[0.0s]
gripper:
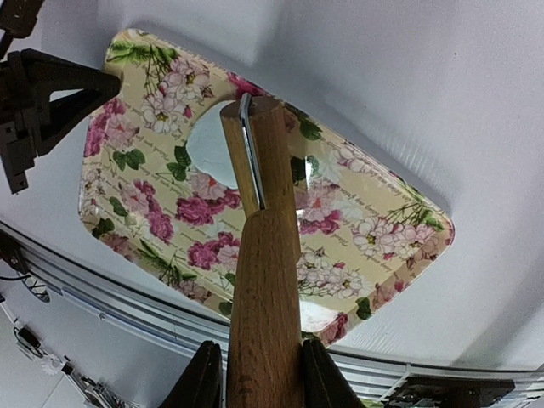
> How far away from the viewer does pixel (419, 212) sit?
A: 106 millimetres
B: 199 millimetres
B
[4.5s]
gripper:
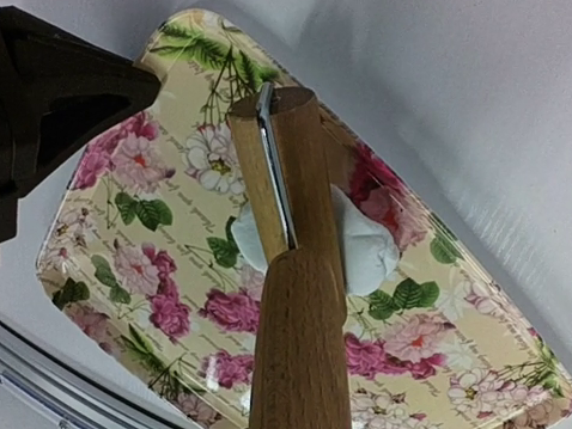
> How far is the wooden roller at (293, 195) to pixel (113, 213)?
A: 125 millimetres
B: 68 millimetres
A
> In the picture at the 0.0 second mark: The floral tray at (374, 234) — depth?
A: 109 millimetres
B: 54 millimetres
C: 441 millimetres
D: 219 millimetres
D
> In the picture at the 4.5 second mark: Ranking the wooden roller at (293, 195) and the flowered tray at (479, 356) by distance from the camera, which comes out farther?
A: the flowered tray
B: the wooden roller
A
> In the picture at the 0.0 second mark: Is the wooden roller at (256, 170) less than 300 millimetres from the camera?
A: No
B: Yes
B
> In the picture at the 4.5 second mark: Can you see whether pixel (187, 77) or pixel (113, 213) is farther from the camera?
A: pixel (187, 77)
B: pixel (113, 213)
B
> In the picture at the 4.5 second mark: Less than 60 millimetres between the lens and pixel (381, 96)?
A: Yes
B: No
B
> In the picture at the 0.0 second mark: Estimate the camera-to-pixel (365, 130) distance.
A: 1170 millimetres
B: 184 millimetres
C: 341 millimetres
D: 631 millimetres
B
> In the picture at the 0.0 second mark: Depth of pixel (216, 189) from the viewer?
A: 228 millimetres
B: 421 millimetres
A
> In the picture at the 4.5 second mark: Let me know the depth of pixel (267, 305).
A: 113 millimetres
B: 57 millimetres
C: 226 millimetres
A
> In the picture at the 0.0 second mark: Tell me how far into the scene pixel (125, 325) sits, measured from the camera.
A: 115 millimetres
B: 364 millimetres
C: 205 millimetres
B
